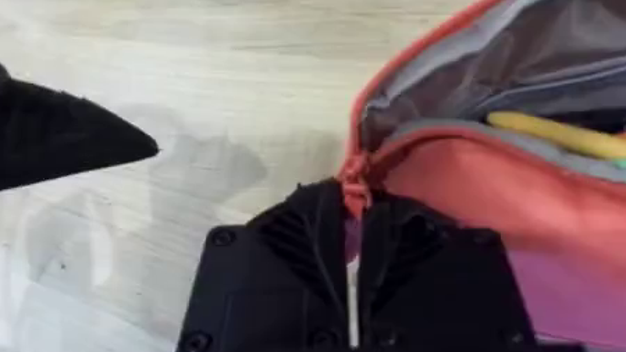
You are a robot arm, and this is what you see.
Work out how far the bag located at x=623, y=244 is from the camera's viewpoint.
~5.7 in

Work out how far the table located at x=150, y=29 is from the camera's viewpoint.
~14.9 in

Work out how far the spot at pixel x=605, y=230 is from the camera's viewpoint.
~5.8 in

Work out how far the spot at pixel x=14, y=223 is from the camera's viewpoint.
~15.7 in

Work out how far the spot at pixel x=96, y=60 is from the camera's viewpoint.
~15.7 in

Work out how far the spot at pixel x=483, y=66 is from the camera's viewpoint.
~7.6 in

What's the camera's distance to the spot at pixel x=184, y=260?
~12.4 in

